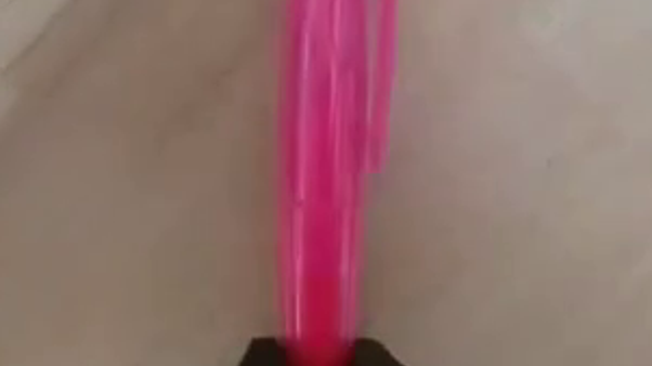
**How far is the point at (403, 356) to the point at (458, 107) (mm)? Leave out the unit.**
37

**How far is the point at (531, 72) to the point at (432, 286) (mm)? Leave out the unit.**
34

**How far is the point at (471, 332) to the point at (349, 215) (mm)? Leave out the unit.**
27

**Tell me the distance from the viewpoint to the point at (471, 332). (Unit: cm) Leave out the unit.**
10.6

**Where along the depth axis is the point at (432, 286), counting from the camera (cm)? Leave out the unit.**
10.5

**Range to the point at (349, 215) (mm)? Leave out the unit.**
99

